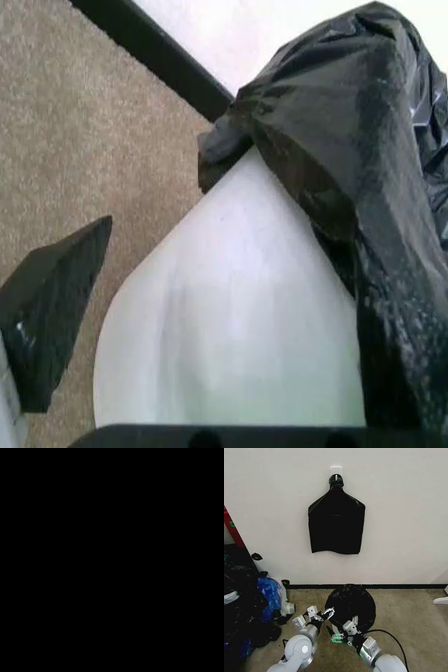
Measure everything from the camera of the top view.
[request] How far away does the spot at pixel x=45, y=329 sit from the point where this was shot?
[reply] The depth of the spot at pixel x=45, y=329 is 7.7 cm.
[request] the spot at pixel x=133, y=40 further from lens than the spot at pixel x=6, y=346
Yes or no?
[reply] yes
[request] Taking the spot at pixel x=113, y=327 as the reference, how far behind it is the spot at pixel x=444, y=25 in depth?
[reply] Subtracting the depth of the spot at pixel x=113, y=327 from that of the spot at pixel x=444, y=25 gives 13.4 cm.
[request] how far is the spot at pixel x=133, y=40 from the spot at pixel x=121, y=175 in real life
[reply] From the spot at pixel x=121, y=175 to the spot at pixel x=133, y=40 it is 15.3 cm.
